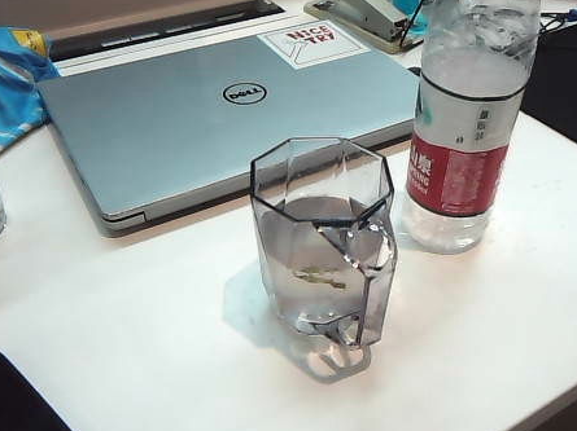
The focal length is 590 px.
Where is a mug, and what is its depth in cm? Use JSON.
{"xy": [322, 243], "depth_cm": 29.6}
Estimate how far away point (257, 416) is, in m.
0.33
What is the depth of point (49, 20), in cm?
67.6
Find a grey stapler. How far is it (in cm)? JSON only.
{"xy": [358, 3], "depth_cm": 67.2}
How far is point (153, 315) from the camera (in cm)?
37.7
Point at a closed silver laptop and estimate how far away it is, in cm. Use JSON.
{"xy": [204, 126], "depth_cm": 50.0}
